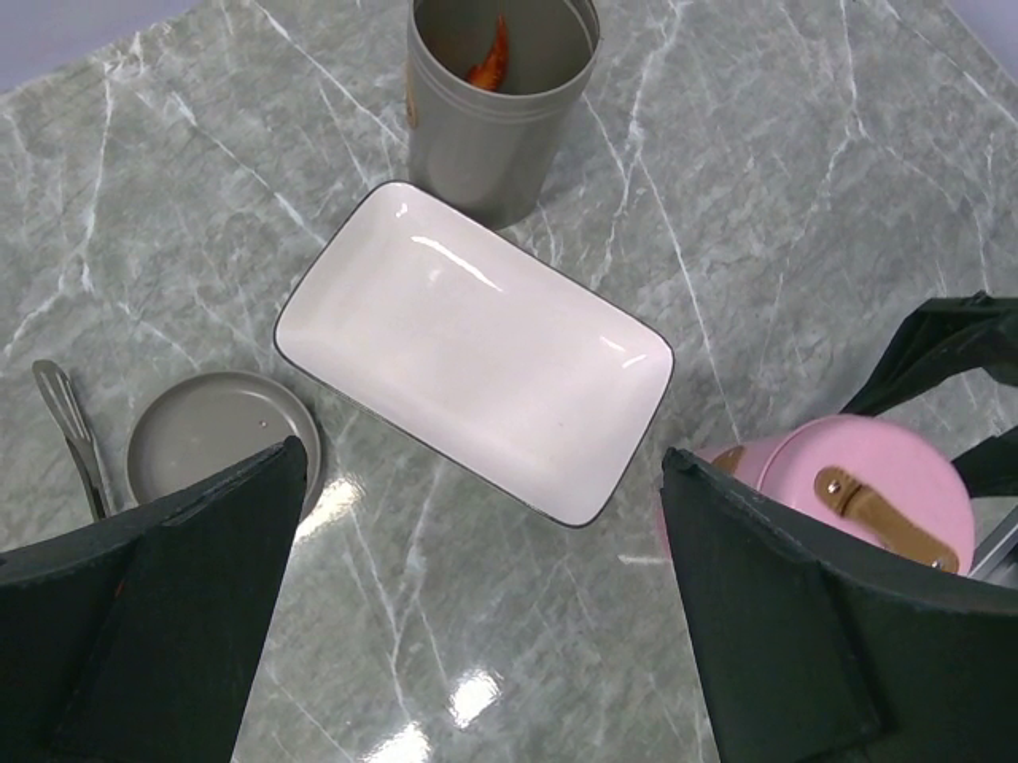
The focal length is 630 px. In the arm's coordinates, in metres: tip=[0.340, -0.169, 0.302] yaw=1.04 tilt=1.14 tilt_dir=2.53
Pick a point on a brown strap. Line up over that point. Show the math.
Brown strap: at (843, 493)
Going straight down, the gripper lands at: (433, 515)
Offset right in the picture ≈ 0.188 m
Offset up in the picture ≈ 0.005 m
Picture right, in the arm's axes = (cos(yaw), sin(yaw)) = (cos(1.04), sin(1.04)) = (0.506, 0.862)
Picture up, in the arm's axes = (-sin(yaw), cos(yaw)) = (-0.862, 0.506)
Move = offset right × picture right + offset up × picture up = 0.188 × (0.506, 0.862) + 0.005 × (-0.862, 0.506) = (0.091, 0.165) m
New position = tip + move = (0.340, -0.169) + (0.091, 0.165) = (0.431, -0.004) m
Distance to move = √(0.091² + 0.165²) = 0.188 m
Already lined up (within 0.02 m)? 0.188 ≥ 0.02, so no
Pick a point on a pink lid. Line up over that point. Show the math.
Pink lid: at (882, 453)
Going straight down, the gripper lands at: (433, 515)
Offset right in the picture ≈ 0.212 m
Offset up in the picture ≈ 0.025 m
Picture right, in the arm's axes = (cos(yaw), sin(yaw)) = (cos(1.04), sin(1.04)) = (0.506, 0.862)
Picture up, in the arm's axes = (-sin(yaw), cos(yaw)) = (-0.862, 0.506)
Move = offset right × picture right + offset up × picture up = 0.212 × (0.506, 0.862) + 0.025 × (-0.862, 0.506) = (0.086, 0.195) m
New position = tip + move = (0.340, -0.169) + (0.086, 0.195) = (0.426, 0.026) m
Distance to move = √(0.086² + 0.195²) = 0.213 m
Already lined up (within 0.02 m)? 0.213 ≥ 0.02, so no
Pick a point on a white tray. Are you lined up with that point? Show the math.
White tray: at (422, 317)
Going straight down, the gripper lands at: (433, 515)
Offset right in the picture ≈ -0.014 m
Offset up in the picture ≈ 0.136 m
Picture right, in the arm's axes = (cos(yaw), sin(yaw)) = (cos(1.04), sin(1.04)) = (0.506, 0.862)
Picture up, in the arm's axes = (-sin(yaw), cos(yaw)) = (-0.862, 0.506)
Move = offset right × picture right + offset up × picture up = -0.014 × (0.506, 0.862) + 0.136 × (-0.862, 0.506) = (-0.124, 0.057) m
New position = tip + move = (0.340, -0.169) + (-0.124, 0.057) = (0.216, -0.112) m
Distance to move = √((-0.124)² + 0.057²) = 0.136 m
Lined up (within 0.02 m)? 0.136 ≥ 0.02, so no
